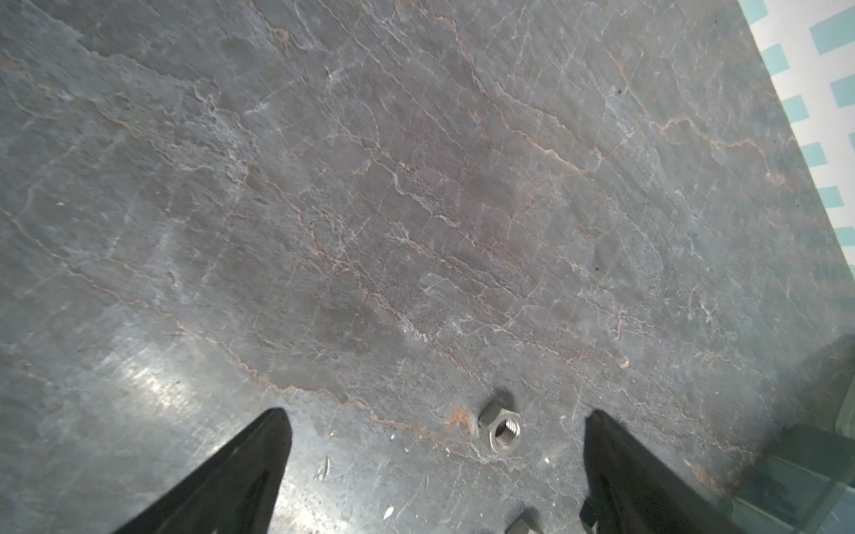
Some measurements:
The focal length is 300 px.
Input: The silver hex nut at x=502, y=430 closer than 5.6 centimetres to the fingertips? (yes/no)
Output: no
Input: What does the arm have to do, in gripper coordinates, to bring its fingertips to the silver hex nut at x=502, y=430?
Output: 4.4 centimetres right, 8.3 centimetres down, 5.8 centimetres forward
